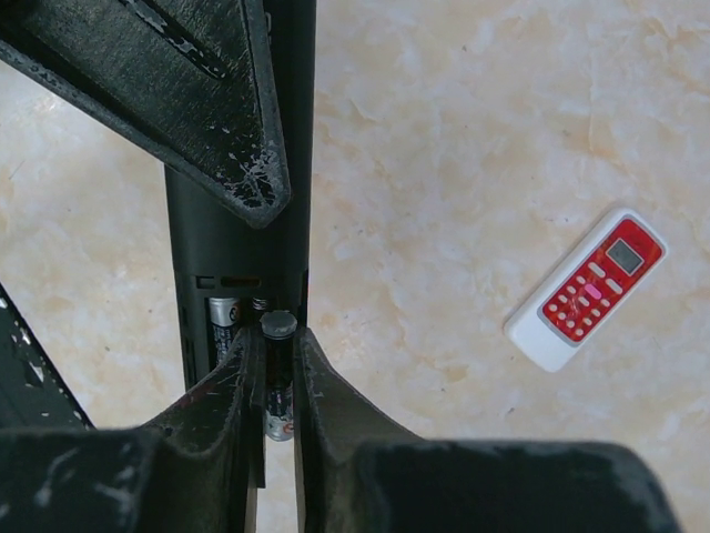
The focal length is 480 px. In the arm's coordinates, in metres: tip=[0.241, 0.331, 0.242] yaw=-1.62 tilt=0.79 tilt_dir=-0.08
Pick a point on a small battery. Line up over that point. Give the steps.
Small battery: pixel (224, 305)
Where the gripper would land: (276, 271)
Gap right in the picture ≈ -0.016 m
Gap up in the picture ≈ 0.010 m (measured parallel to the ground, though from here the point appears below the landing spot)
Picture right, in the arm's axes = (cos(yaw), sin(yaw)) = (cos(-1.62), sin(-1.62)) = (-0.049, -0.999)
Picture up, in the arm's axes = (-sin(yaw), cos(yaw)) = (0.999, -0.049)
Move = gap right × picture right + gap up × picture up = -0.016 × (-0.049, -0.999) + 0.010 × (0.999, -0.049) = (0.011, 0.015) m
New position = tip + move = (0.241, 0.331) + (0.011, 0.015) = (0.252, 0.346) m
Distance to move = √(0.011² + 0.015²) = 0.019 m
Lined up already (within 0.02 m)? 0.019 < 0.02, so yes
